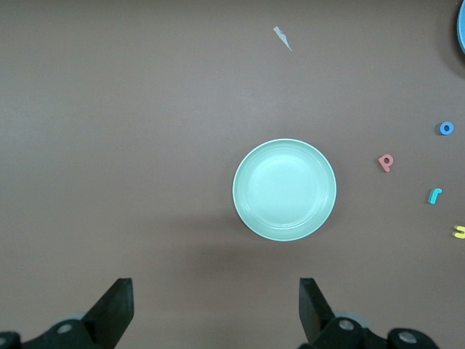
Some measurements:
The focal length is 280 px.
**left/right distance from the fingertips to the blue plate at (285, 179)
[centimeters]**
Right 10.9 cm

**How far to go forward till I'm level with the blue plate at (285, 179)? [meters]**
~0.395 m

